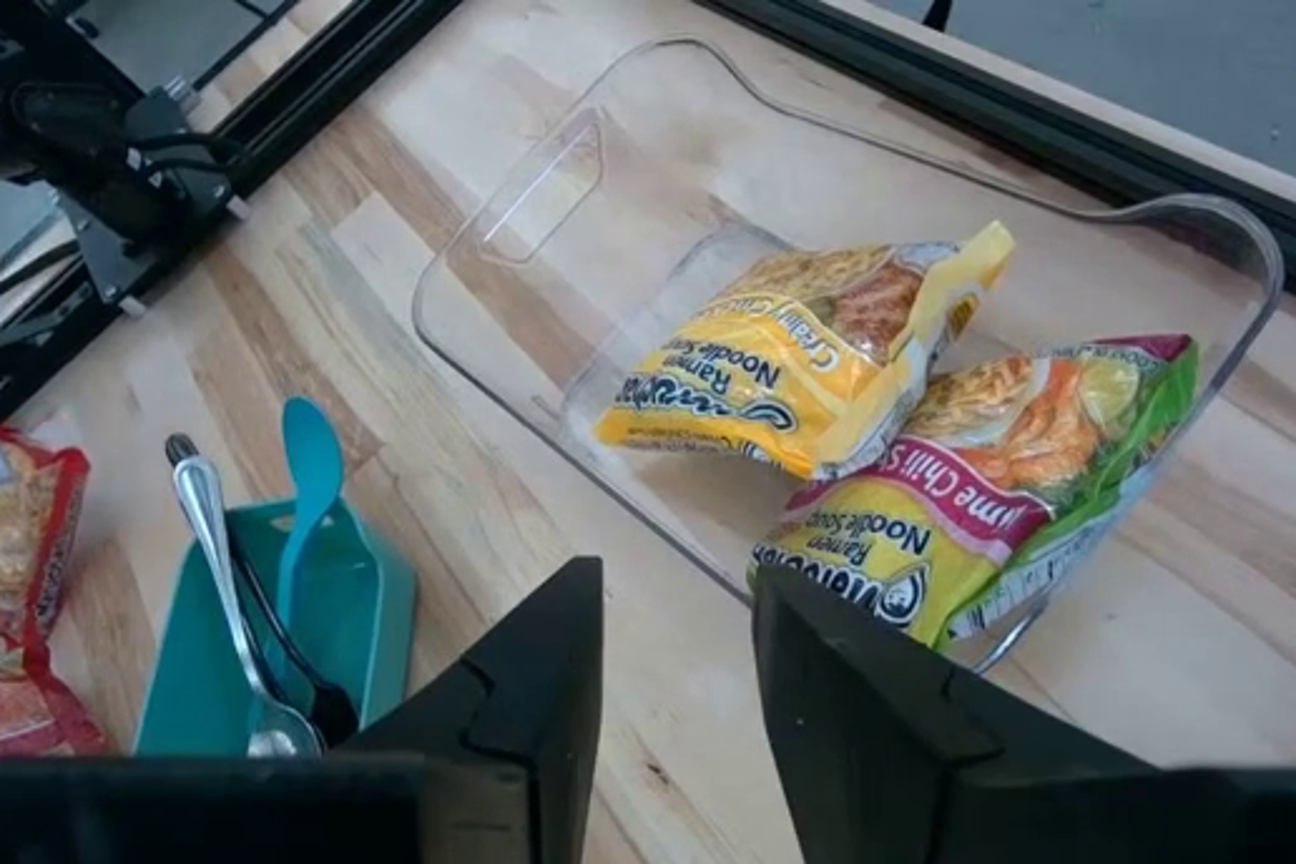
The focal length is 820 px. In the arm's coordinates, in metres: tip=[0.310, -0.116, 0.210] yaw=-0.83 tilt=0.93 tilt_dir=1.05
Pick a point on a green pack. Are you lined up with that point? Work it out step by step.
Green pack: pixel (983, 491)
Where the gripper would land if lowered straight down: (872, 787)
Error right in the picture ~ 0.050 m
Error up in the picture ~ 0.065 m
Picture right, in the arm's axes = (cos(yaw), sin(yaw)) = (cos(-0.83), sin(-0.83)) = (0.675, -0.738)
Picture up, in the arm's axes = (-sin(yaw), cos(yaw)) = (0.738, 0.675)
Move = error right * picture right + error up * picture up = 0.050 * (0.675, -0.738) + 0.065 * (0.738, 0.675) = (0.082, 0.007) m
New position = tip + move = (0.310, -0.116) + (0.082, 0.007) = (0.392, -0.109) m
Length of the move = sqrt(0.082**2 + 0.007**2) = 0.082 m
Lined up (within 0.02 m)? 0.082 >= 0.02, so no
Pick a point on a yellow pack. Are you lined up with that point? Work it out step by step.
Yellow pack: pixel (810, 378)
Where the gripper would land if lowered straight down: (872, 787)
Error right in the picture ~ 0.007 m, ignoring height (the point only appears left of the landing spot because of the viewpoint)
Error up in the picture ~ 0.119 m
Picture right, in the arm's axes = (cos(yaw), sin(yaw)) = (cos(-0.83), sin(-0.83)) = (0.675, -0.738)
Picture up, in the arm's axes = (-sin(yaw), cos(yaw)) = (0.738, 0.675)
Move = error right * picture right + error up * picture up = 0.007 * (0.675, -0.738) + 0.119 * (0.738, 0.675) = (0.093, 0.075) m
New position = tip + move = (0.310, -0.116) + (0.093, 0.075) = (0.403, -0.041) m
Length of the move = sqrt(0.093**2 + 0.075**2) = 0.119 m
Lined up (within 0.02 m)? 0.119 >= 0.02, so no
